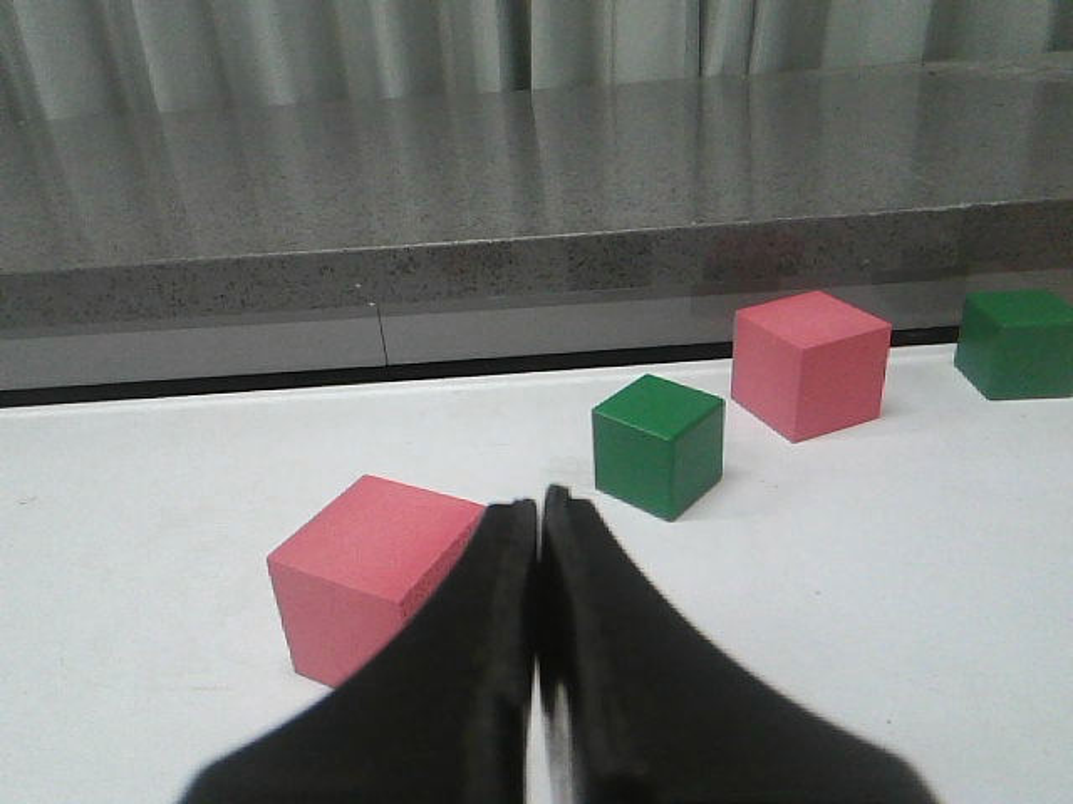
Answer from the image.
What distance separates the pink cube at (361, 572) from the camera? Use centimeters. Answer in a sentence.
The distance from the camera to the pink cube at (361, 572) is 29.4 cm.
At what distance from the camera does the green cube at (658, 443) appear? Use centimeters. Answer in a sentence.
Measured from the camera, the green cube at (658, 443) is 38.1 cm away.
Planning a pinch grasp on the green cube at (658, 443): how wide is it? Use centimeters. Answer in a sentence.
The breadth of the green cube at (658, 443) is about 6.3 cm.
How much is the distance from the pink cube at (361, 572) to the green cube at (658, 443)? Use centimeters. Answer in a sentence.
Measured point to point, the pink cube at (361, 572) and the green cube at (658, 443) are 15.2 cm apart.
